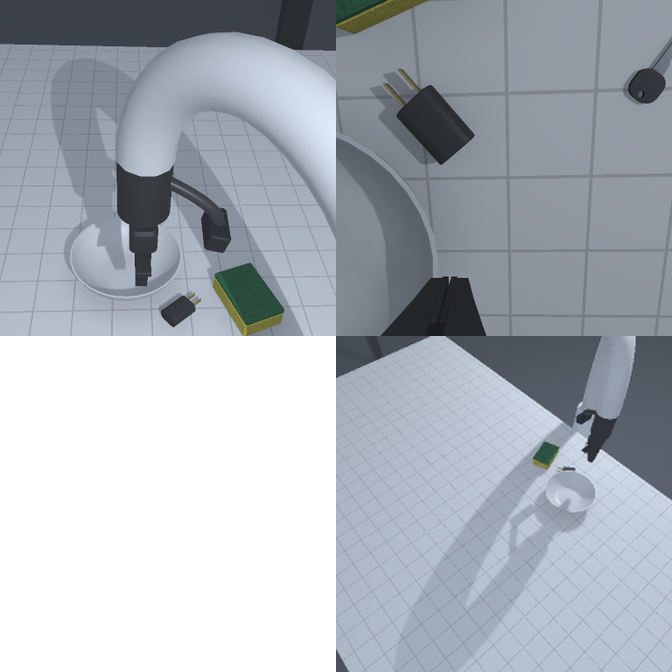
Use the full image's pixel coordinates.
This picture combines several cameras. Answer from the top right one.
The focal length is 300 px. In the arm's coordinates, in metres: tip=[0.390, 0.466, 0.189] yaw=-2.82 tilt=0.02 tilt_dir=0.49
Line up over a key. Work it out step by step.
Key: pixel (655, 75)
Where the gripper would land: (474, 202)
Offset right in the picture: about 0.111 m
Offset up in the picture: about 0.083 m
Picture right, in the arm's axes = (cos(yaw), sin(yaw)) = (cos(-2.82), sin(-2.82)) = (-0.949, -0.316)
Picture up, in the arm's axes = (-sin(yaw), cos(yaw)) = (0.316, -0.949)
Move = offset right * picture right + offset up * picture up = 0.111 * (-0.949, -0.316) + 0.083 * (0.316, -0.949) = (-0.079, -0.114) m
Goal = tip + move = (0.390, 0.466) + (-0.079, -0.114) = (0.311, 0.352) m
Length of the move = sqrt((-0.079)^2 + (-0.114)^2) = 0.139 m
Lined up before the move (within 0.02 m)? 0.139 >= 0.02, so no
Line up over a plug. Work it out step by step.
Plug: pixel (432, 121)
Where the gripper would land: (474, 202)
Offset right in the picture: about -0.022 m
Offset up in the picture: about 0.059 m
Picture right, in the arm's axes = (cos(yaw), sin(yaw)) = (cos(-2.82), sin(-2.82)) = (-0.949, -0.316)
Picture up, in the arm's axes = (-sin(yaw), cos(yaw)) = (0.316, -0.949)
Move = offset right * picture right + offset up * picture up = -0.022 * (-0.949, -0.316) + 0.059 * (0.316, -0.949) = (0.040, -0.049) m
Goal = tip + move = (0.390, 0.466) + (0.040, -0.049) = (0.430, 0.417) m
Length of the move = sqrt(0.040^2 + (-0.049)^2) = 0.063 m
Lined up before the move (within 0.02 m)? 0.063 >= 0.02, so no
